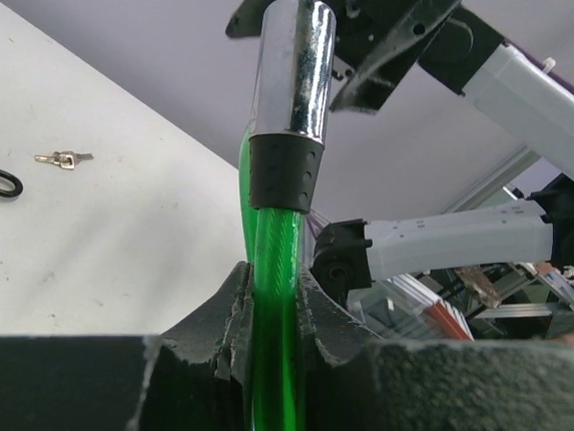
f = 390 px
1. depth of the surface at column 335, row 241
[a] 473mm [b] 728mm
a
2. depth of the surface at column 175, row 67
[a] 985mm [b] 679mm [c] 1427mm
b
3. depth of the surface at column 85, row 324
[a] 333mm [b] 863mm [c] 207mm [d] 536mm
a
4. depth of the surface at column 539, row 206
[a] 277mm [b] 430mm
b
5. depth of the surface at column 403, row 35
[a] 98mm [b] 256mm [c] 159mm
b
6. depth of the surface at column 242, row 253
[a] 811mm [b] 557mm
b
